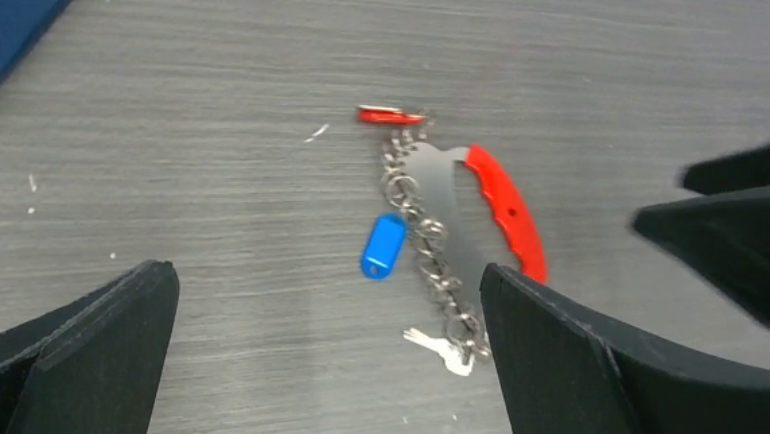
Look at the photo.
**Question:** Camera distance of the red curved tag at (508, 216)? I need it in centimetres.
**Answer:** Roughly 39.4 cm.

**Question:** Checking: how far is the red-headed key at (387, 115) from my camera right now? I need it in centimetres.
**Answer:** Roughly 39.1 cm.

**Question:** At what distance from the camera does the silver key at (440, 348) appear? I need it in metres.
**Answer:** The silver key at (440, 348) sits about 0.355 m away.

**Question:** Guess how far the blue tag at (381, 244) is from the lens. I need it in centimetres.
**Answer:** The blue tag at (381, 244) sits about 36.2 cm away.

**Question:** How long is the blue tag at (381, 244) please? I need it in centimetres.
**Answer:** 4.8 cm end to end.

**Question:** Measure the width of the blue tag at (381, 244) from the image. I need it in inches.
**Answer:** Around 1.0 in, I'd say.

